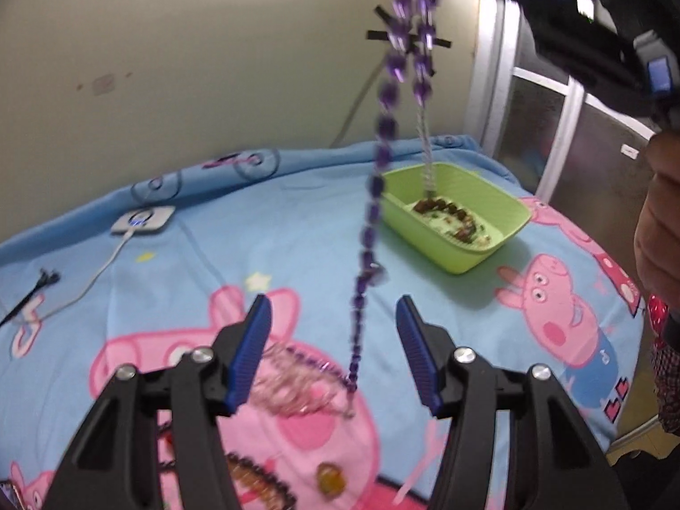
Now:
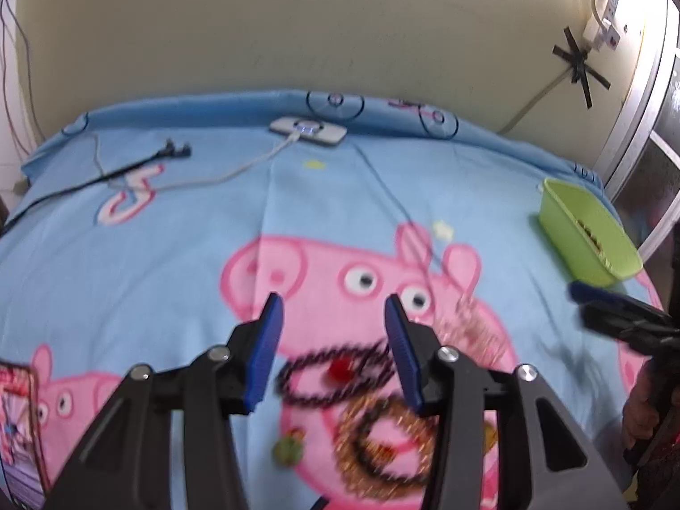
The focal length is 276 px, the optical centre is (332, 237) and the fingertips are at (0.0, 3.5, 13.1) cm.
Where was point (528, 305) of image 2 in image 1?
[368, 325]
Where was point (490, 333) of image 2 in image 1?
[315, 374]
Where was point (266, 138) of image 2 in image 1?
[110, 243]
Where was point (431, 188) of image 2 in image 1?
[250, 239]
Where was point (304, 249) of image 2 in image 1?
[138, 343]
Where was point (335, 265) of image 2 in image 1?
[161, 350]
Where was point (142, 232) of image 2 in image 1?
[39, 358]
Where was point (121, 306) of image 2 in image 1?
[42, 418]
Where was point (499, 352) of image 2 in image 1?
[333, 391]
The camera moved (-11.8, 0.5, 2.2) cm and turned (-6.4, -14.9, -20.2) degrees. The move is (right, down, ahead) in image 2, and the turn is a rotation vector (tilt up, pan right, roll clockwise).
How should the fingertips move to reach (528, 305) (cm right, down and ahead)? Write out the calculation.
In image 1: (368, 325)
Lens distortion: too large to triangulate
Depth by eye ≈ 20.4 cm
Right of the camera ≈ 18.2 cm
Down from the camera ≈ 6.3 cm
From the fingertips = (right, down, depth) - fingertips = (18.2, 6.3, 20.4) - (0.0, 3.5, 13.1) = (18.2, 2.8, 7.3) cm
Would closing now pinch that exact spot? no
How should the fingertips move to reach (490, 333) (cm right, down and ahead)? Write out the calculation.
In image 1: (315, 374)
Lens distortion: too large to triangulate
Depth by eye ≈ 18.3 cm
Right of the camera ≈ 12.5 cm
Down from the camera ≈ 7.6 cm
From the fingertips = (right, down, depth) - fingertips = (12.5, 7.6, 18.3) - (0.0, 3.5, 13.1) = (12.5, 4.1, 5.2) cm
Would closing now pinch that exact spot? no
